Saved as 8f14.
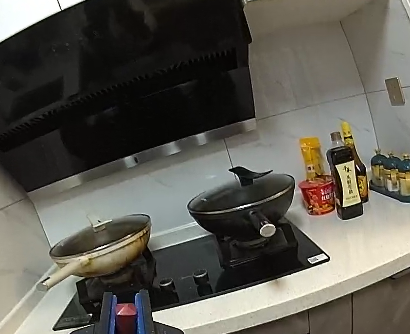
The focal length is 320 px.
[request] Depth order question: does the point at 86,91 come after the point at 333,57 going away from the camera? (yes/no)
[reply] No
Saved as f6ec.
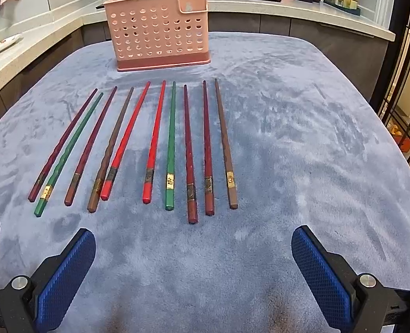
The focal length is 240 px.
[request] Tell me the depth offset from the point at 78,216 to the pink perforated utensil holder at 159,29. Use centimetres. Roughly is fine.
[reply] 16 cm
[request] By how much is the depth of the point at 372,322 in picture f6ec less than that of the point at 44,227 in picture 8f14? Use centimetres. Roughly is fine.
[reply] 111 cm
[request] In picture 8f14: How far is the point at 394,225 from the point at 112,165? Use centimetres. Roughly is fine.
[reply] 94 cm
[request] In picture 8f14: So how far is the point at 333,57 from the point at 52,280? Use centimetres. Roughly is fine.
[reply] 126 cm
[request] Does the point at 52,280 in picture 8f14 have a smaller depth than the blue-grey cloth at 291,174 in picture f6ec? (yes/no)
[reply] No
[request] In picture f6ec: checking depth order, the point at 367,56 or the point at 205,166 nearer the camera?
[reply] The point at 205,166
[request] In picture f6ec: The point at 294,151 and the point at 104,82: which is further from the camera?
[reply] The point at 104,82
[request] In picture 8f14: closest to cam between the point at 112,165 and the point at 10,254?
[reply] The point at 10,254
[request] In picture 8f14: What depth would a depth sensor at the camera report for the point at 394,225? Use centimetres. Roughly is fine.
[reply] 80 cm
